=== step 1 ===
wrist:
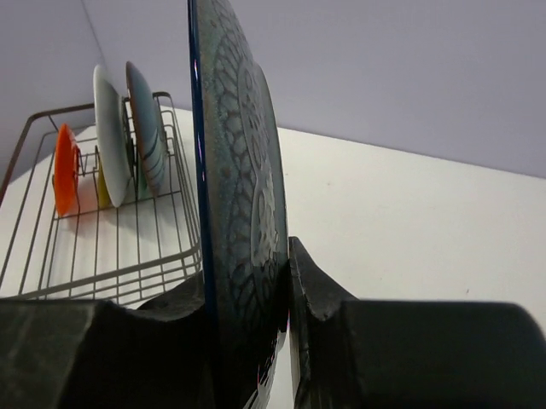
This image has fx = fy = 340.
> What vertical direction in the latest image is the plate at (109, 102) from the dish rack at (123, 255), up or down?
up
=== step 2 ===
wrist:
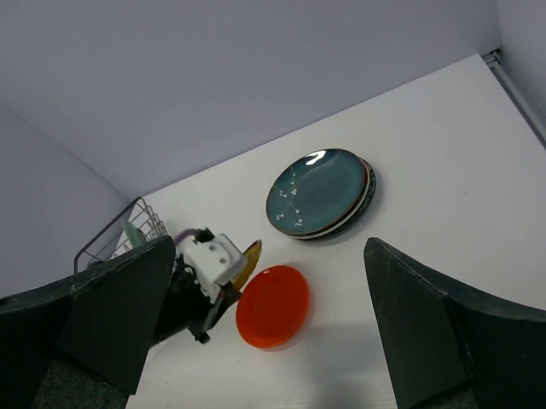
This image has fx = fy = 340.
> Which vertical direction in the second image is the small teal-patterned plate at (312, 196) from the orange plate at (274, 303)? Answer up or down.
up
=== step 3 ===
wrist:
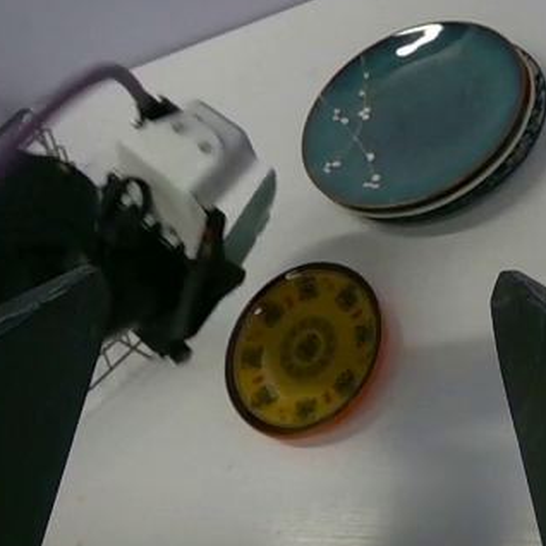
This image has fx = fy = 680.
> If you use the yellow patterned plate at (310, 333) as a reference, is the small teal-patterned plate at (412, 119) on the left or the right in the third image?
right
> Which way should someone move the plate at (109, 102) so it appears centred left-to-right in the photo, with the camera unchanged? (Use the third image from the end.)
right
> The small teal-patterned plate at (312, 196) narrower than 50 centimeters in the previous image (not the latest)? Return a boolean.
true
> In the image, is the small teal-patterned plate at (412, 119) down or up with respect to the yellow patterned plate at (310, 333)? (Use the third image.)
up
